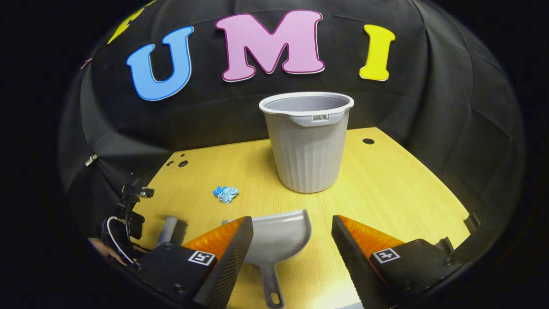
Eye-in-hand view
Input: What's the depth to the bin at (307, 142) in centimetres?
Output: 29.5
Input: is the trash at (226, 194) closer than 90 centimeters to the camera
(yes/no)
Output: Yes.
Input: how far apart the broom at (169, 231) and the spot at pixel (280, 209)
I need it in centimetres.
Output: 29.3
